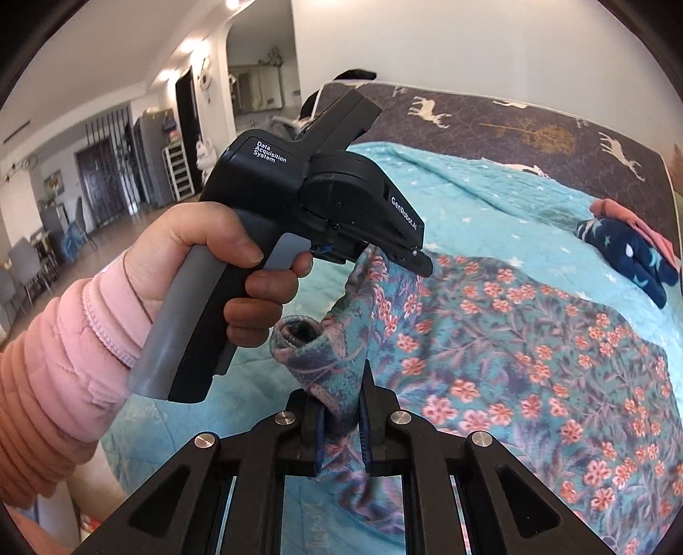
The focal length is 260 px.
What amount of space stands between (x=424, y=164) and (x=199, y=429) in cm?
98.9

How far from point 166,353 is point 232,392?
0.11 m

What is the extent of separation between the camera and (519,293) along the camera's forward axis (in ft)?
0.78

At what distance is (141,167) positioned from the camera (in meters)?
2.74

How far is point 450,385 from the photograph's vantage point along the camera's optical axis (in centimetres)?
16.9

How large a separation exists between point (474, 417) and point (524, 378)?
0.06 meters

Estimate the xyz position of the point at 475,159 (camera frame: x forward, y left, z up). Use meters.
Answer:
(0.817, -0.507, 0.541)

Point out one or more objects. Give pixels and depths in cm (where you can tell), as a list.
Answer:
- pink quilted sleeve (56, 372)
- small garment (534, 350): 18.6 cm

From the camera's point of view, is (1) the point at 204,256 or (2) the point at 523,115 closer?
(1) the point at 204,256

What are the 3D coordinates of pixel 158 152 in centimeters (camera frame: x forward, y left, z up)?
(269.3, 271.2, 217.5)

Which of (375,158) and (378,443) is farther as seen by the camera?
(375,158)

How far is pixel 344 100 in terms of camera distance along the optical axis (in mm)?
121

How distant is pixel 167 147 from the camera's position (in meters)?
2.68

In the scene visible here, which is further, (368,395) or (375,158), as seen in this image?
(375,158)

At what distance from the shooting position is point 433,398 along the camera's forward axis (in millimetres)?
163

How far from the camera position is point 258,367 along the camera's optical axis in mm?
210

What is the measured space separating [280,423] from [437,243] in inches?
13.76

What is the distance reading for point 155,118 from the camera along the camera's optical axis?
236.8cm
